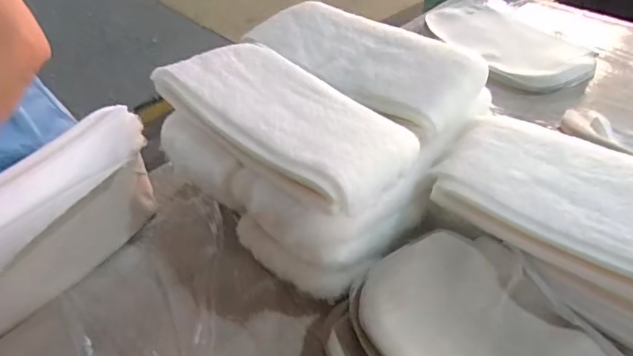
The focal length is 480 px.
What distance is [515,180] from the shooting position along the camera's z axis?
66.7 cm

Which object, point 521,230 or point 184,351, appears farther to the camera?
point 184,351

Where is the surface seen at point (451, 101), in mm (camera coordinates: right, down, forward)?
(217, -122, 766)

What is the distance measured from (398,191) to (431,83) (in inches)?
7.89

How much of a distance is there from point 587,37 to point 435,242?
0.959 meters

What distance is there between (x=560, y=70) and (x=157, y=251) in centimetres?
94.2

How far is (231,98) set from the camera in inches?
31.32

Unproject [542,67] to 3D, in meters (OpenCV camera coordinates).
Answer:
(0.518, -0.254, 1.088)

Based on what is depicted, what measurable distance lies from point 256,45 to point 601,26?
1.016 m

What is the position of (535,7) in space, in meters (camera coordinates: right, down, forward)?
(0.663, -0.514, 1.439)

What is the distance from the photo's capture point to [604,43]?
1.256 metres

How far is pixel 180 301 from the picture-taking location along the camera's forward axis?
762mm

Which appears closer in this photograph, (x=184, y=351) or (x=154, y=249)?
(x=184, y=351)

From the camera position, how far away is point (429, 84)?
0.780 m

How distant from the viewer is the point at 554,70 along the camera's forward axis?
107.6cm

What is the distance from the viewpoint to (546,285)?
0.668 metres

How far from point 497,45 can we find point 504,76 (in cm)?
24.9

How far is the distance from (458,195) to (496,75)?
0.542 metres

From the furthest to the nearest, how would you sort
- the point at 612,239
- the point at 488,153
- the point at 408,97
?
the point at 408,97
the point at 488,153
the point at 612,239

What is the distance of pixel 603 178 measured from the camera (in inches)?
26.15

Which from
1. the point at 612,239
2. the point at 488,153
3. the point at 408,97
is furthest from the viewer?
the point at 408,97

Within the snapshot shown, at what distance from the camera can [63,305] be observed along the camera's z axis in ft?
2.532
